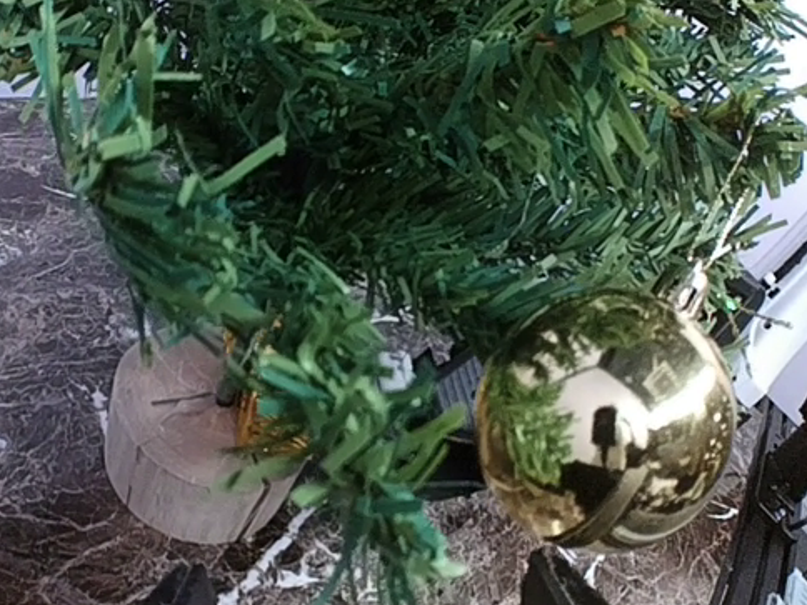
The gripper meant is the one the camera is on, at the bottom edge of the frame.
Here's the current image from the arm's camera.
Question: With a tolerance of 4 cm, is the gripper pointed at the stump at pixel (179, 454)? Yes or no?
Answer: no

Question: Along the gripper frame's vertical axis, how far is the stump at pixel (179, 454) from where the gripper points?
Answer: down: 5.9 cm

